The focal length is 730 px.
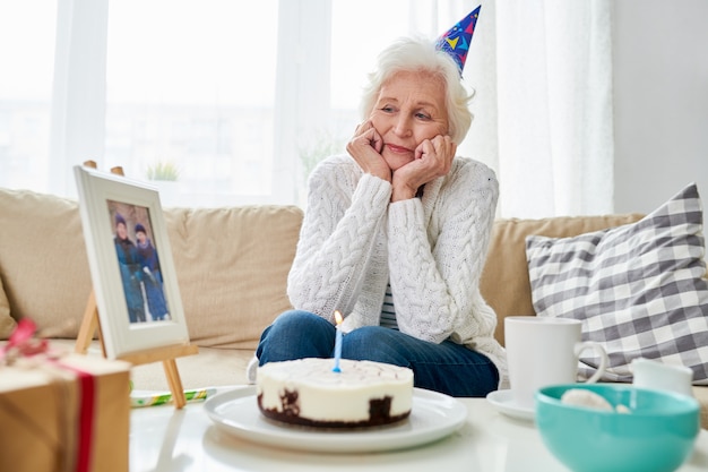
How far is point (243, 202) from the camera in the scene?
3059mm

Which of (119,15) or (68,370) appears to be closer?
(68,370)

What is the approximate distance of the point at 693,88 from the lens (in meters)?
3.21

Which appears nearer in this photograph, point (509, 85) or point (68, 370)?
point (68, 370)

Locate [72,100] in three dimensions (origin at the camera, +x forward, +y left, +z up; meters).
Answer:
(2.98, 1.14, 0.55)

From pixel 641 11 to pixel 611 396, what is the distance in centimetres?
287

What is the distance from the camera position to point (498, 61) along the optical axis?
10.3 feet

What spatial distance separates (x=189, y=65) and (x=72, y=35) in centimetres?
47

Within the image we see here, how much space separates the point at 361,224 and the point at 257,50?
1.65 meters

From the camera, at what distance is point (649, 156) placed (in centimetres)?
321

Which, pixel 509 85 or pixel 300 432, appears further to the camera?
pixel 509 85

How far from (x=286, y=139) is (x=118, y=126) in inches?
27.2

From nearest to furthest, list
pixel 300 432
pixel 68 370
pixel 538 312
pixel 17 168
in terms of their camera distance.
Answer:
pixel 68 370 < pixel 300 432 < pixel 538 312 < pixel 17 168

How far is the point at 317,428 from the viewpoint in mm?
814

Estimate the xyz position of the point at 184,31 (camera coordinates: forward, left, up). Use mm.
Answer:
(3059, 705, 854)

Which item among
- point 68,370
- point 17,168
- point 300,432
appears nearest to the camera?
point 68,370

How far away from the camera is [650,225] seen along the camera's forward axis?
2.04m

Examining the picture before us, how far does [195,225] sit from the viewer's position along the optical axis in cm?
236

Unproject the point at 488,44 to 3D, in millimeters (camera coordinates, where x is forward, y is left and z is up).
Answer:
(3023, -553, 788)

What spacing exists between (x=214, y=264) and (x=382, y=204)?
30.0 inches

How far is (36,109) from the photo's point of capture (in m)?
3.00

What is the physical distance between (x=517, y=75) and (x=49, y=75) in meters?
1.95

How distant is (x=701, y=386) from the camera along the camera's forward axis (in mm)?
1836
